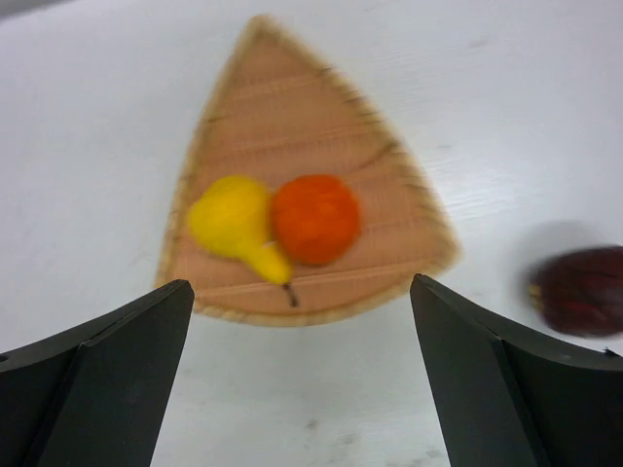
How far to the left or right of where the gripper is pointing is the woven fruit bowl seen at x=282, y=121? Answer in cm. Use a full sentence.
Laterally, the woven fruit bowl lies away from the gripper tips by 1.8 centimeters to the left.
Please report the distance between the fingertips and the dark maroon fruit. Answer in cm. Use a full sentence.
The separation between the fingertips and the dark maroon fruit measures 20.0 centimeters.
